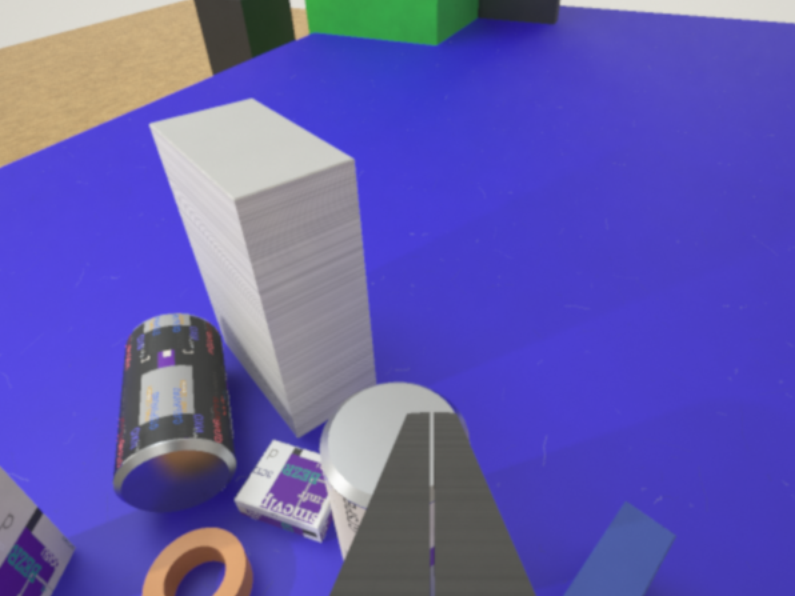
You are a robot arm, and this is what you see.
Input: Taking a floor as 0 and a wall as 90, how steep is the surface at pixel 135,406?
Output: 28°
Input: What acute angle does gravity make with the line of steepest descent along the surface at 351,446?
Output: 90°
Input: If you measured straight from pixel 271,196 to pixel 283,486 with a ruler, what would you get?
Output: 179 millimetres
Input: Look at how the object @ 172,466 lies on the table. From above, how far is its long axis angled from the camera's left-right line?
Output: 71°
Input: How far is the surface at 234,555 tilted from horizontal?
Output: 0°
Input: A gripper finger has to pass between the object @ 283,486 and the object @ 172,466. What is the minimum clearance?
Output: 10 millimetres
